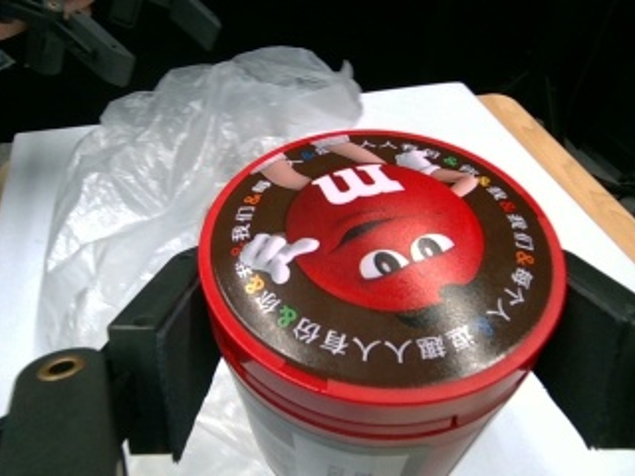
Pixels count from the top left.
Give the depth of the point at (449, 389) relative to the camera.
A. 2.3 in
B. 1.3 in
A
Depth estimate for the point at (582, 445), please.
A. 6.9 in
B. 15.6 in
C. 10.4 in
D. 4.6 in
C
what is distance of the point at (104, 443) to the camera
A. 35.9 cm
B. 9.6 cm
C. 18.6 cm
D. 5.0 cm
D
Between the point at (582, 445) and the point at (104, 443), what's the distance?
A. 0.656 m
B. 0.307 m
B
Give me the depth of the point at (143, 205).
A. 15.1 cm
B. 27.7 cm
B
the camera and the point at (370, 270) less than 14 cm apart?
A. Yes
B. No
A
